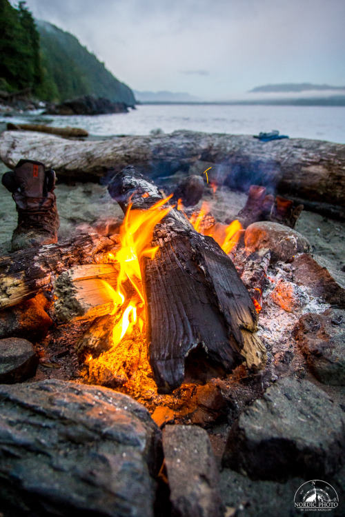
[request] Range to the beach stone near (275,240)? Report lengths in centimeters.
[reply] Approx. 72.8cm.
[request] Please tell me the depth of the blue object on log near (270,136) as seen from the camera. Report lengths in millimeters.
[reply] Approx. 1308mm.
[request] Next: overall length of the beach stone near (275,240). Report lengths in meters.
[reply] Approx. 0.174m.
